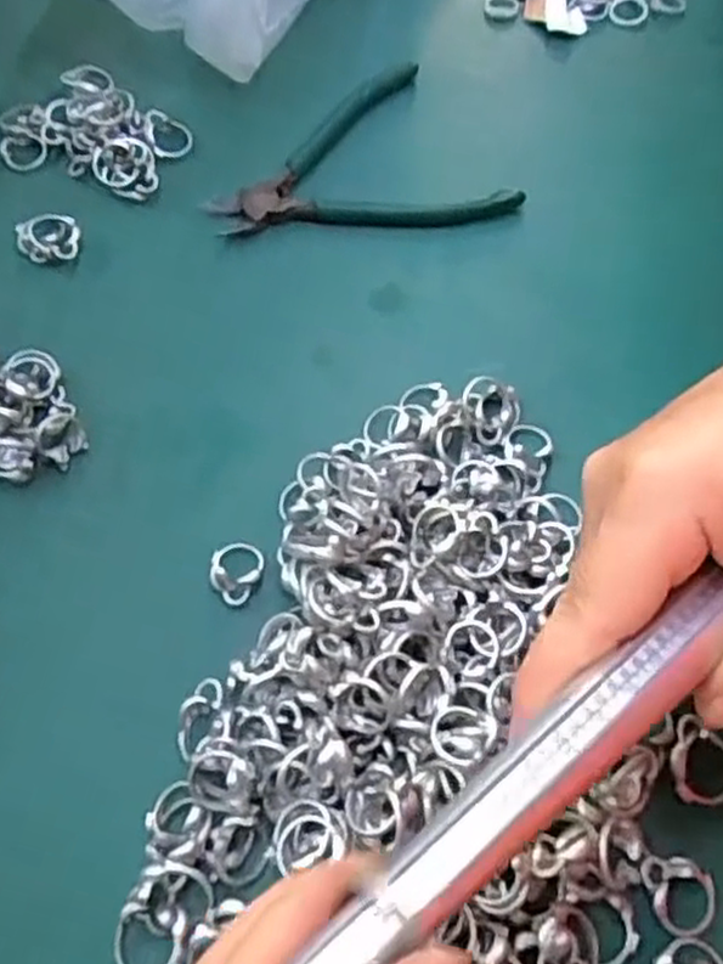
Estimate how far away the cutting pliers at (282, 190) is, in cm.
45.5
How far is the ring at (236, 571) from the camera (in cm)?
33.6
